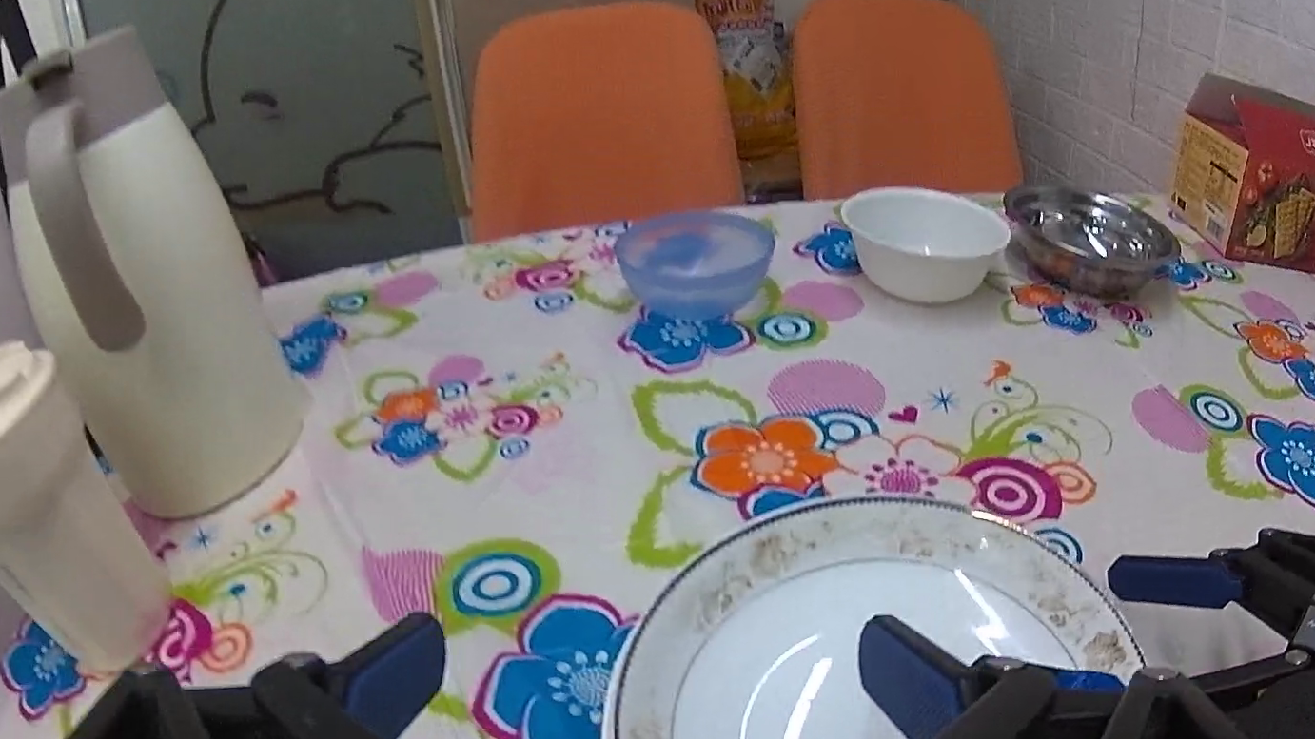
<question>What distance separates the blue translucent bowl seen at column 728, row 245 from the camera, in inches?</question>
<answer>18.4 inches.</answer>
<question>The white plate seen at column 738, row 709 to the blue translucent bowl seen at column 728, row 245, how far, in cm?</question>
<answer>32.8 centimeters.</answer>
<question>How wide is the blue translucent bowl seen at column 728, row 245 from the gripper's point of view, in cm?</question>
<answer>8.9 centimeters.</answer>
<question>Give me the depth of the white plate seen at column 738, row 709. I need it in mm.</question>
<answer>231 millimeters.</answer>
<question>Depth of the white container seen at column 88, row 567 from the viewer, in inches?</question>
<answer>9.1 inches.</answer>
